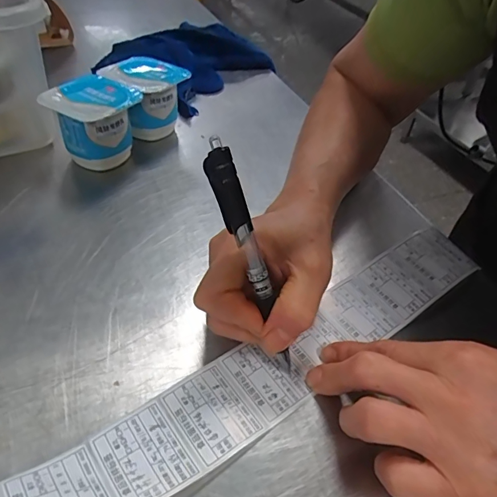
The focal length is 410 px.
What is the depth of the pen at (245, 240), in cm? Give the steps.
Opposite edges: (210, 137), (284, 369)
Physical size across the view: about 13.2 cm
Apparent size = sqrt((284 - 210)^2 + (369 - 137)^2) = 244 px
Depth = focal length * physical size / apparent size = 410 * 13.2 / 244 = 22.2 cm
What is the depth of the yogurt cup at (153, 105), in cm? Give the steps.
Opposite edges: (96, 73), (191, 73)
Physical size across the view: about 9.6 cm
Apparent size = 191 - 96 = 95 px
Depth = focal length * physical size / apparent size = 410 * 9.6 / 95 = 41.4 cm
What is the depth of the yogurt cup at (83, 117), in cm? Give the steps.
Opposite edges: (37, 97), (142, 97)
Physical size across the view: about 9.6 cm
Apparent size = 142 - 37 = 105 px
Depth = focal length * physical size / apparent size = 410 * 9.6 / 105 = 37.5 cm
